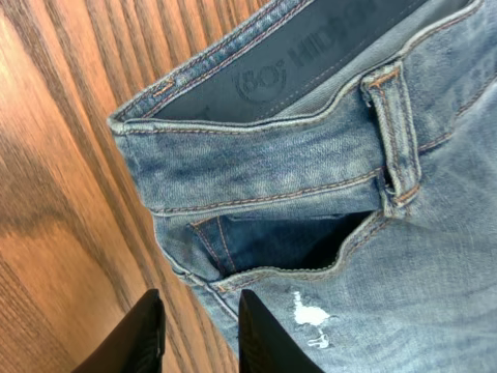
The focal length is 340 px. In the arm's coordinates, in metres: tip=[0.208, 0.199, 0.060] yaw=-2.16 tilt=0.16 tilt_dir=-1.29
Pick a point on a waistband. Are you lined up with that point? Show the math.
Waistband: pixel (208, 166)
Where the gripper would land: (187, 211)
Offset right in the picture ≈ 0.009 m
Offset up in the picture ≈ 0.022 m
Picture right, in the arm's axes = (cos(yaw), sin(yaw)) = (cos(-2.16), sin(-2.16)) = (-0.556, -0.831)
Picture up, in the arm's axes = (-sin(yaw), cos(yaw)) = (0.831, -0.556)
Move = offset right × picture right + offset up × picture up = 0.009 × (-0.556, -0.831) + 0.022 × (0.831, -0.556) = (0.013, -0.020) m
New position = tip + move = (0.208, 0.199) + (0.013, -0.020) = (0.221, 0.179) m
Length of the move = √(0.013² + (-0.020)²) = 0.024 m
Lined up (within 0.02 m)? 0.024 ≥ 0.02, so no
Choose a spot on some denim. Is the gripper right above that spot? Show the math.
Denim: pixel (344, 205)
Where the gripper would land: (187, 211)
Offset right in the picture ≈ 0.076 m
Offset up in the picture ≈ 0.001 m
Picture right, in the arm's axes = (cos(yaw), sin(yaw)) = (cos(-2.16), sin(-2.16)) = (-0.556, -0.831)
Picture up, in the arm's axes = (-sin(yaw), cos(yaw)) = (0.831, -0.556)
Move = offset right × picture right + offset up × picture up = 0.076 × (-0.556, -0.831) + 0.001 × (0.831, -0.556) = (-0.041, -0.064) m
New position = tip + move = (0.208, 0.199) + (-0.041, -0.064) = (0.167, 0.135) m
Length of the move = √((-0.041)² + (-0.064)²) = 0.076 m
Lined up (within 0.02 m)? 0.076 ≥ 0.02, so no
